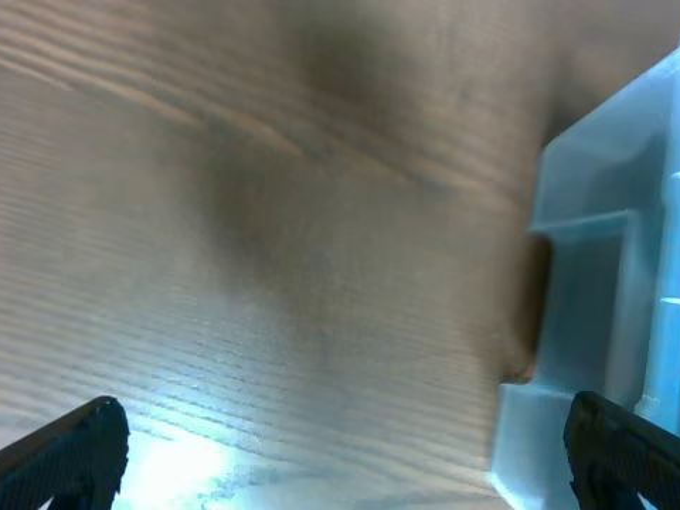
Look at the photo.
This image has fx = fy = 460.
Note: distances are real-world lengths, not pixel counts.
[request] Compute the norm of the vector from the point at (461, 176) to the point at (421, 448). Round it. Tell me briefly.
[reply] Just about 18cm.
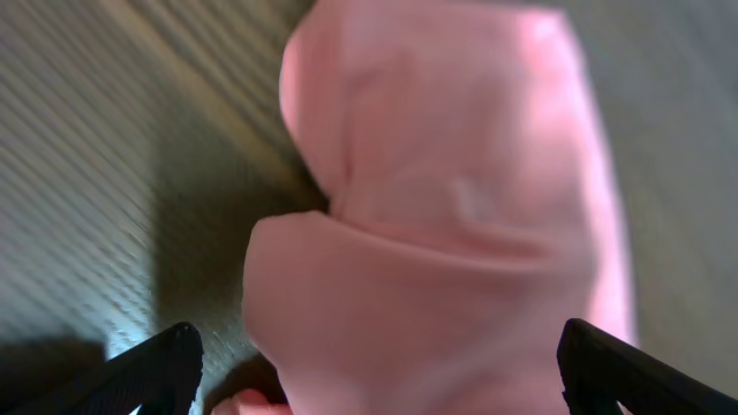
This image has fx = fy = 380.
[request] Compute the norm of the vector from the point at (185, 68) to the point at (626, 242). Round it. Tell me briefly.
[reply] Just about 22cm.
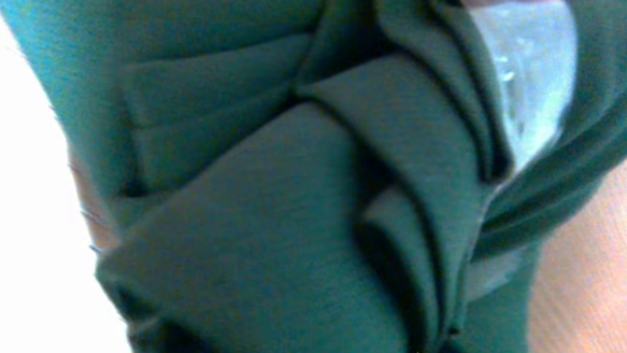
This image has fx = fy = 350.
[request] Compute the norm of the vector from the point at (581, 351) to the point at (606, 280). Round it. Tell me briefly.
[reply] Just about 5cm.
